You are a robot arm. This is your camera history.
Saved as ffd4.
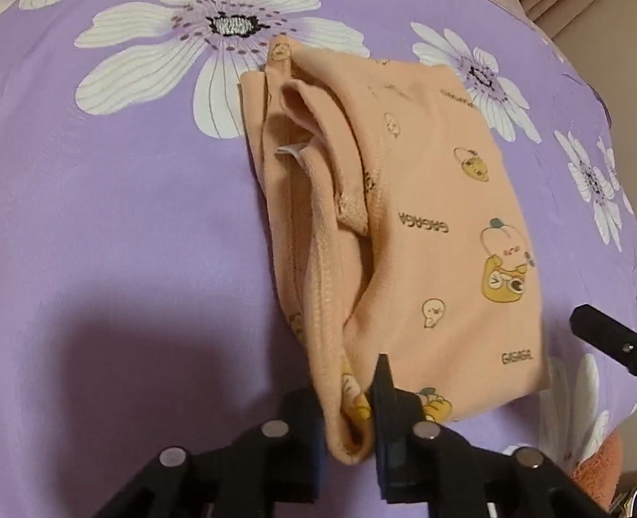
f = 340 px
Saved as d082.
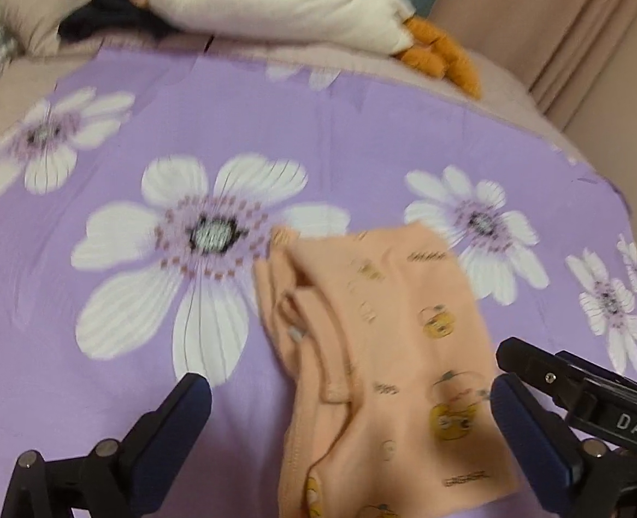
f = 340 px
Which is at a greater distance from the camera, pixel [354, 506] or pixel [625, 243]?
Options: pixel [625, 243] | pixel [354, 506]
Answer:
pixel [625, 243]
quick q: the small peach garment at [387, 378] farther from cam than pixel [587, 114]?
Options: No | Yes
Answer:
No
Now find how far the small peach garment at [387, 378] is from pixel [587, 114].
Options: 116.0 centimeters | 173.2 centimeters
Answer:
173.2 centimeters
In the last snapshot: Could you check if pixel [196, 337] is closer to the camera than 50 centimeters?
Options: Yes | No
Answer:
Yes
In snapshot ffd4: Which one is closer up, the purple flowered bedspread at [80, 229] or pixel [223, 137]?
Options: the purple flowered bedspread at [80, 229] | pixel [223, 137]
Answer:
the purple flowered bedspread at [80, 229]
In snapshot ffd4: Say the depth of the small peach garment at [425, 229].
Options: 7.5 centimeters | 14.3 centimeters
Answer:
14.3 centimeters
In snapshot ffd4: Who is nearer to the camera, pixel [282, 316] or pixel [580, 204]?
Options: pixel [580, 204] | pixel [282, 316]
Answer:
pixel [282, 316]
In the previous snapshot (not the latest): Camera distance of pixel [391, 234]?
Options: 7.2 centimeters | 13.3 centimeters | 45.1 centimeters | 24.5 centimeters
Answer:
13.3 centimeters
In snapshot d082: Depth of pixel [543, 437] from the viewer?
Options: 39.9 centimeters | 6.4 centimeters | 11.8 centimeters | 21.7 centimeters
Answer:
6.4 centimeters
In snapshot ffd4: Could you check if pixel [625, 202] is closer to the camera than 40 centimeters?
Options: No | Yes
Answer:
No
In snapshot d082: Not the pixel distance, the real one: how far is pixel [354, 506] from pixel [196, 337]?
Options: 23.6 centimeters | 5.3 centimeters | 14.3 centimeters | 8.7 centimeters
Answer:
14.3 centimeters
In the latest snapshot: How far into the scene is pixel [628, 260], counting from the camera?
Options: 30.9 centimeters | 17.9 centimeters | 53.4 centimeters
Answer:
53.4 centimeters
